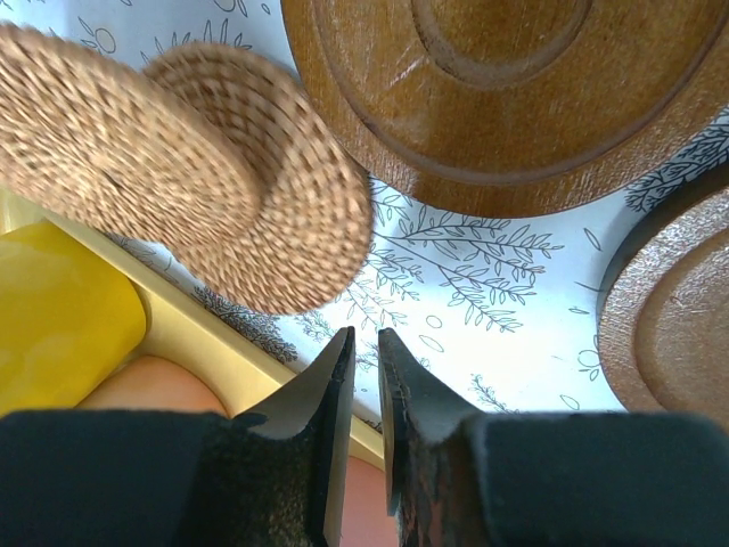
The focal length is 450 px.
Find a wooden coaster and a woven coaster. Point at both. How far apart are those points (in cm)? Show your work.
Wooden coaster: at (515, 107), depth: about 11.0 cm
Woven coaster: at (304, 245), depth: about 16.2 cm
Difference in the image plane: about 6.7 cm
Depth difference = 16.2 - 11.0 = 5.2 cm
Straight-line distance = sqrt(difference in the image plane^2 + depth difference^2) = sqrt(6.7^2 + 5.2^2) = 8.5 cm
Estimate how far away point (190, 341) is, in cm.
23.8
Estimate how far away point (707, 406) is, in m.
0.133
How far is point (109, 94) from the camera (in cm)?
10.8
